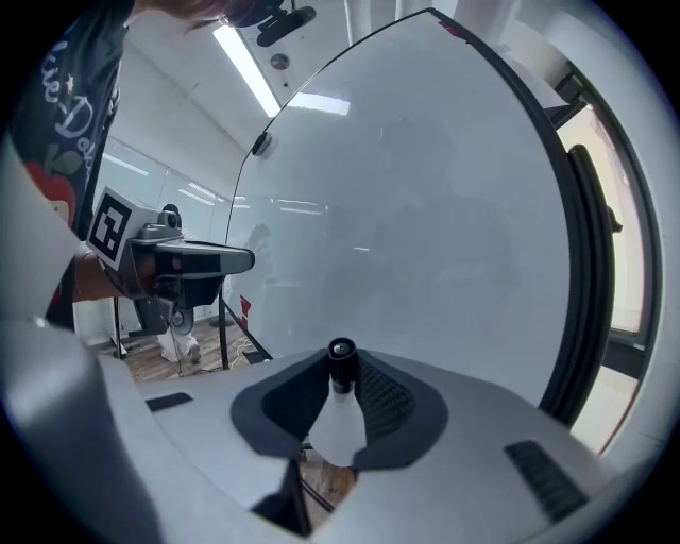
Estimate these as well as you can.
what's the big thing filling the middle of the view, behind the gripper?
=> it's a whiteboard.
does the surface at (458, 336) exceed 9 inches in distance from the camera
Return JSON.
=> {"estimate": false}
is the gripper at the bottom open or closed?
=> closed around something
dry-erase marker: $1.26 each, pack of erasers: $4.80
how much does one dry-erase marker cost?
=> one dry-erase marker costs $1.26.
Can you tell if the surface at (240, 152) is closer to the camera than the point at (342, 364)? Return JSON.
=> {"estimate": false}
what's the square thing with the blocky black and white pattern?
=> it's a printed tracking marker, like an aruco tag.
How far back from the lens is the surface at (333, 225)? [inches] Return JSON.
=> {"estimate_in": 8.7}
